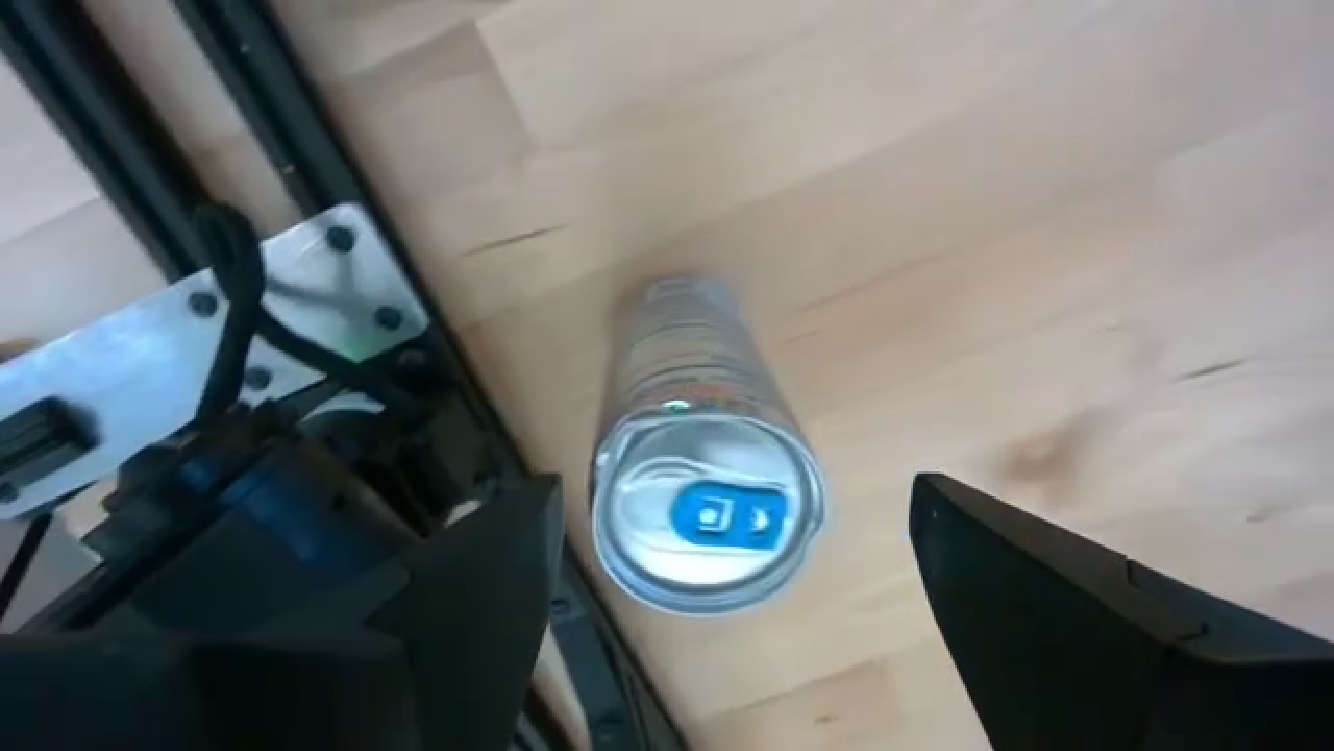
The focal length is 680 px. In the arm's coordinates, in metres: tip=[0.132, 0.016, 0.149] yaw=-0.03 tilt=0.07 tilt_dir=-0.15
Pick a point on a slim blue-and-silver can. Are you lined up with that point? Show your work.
Slim blue-and-silver can: at (707, 501)
Where the gripper would land: (711, 421)
Error right in the image ≈ 0.000 m
Error up in the image ≈ -0.017 m
Image right, in the arm's axes = (cos(yaw), sin(yaw)) = (cos(-0.03), sin(-0.03)) = (1.000, -0.030)
Image up, in the arm's axes = (-sin(yaw), cos(yaw)) = (0.030, 1.000)
Move = error right × image right + error up × image up = 0.000 × (1.000, -0.030) + (-0.017) × (0.030, 1.000) = (-0.001, -0.017) m
New position = tip + move = (0.132, 0.016) + (-0.001, -0.017) = (0.131, -0.001) m
Distance to move = √((-0.001)² + (-0.017)²) = 0.017 m
Lined up (within 0.02 m)? 0.017 < 0.02, so yes
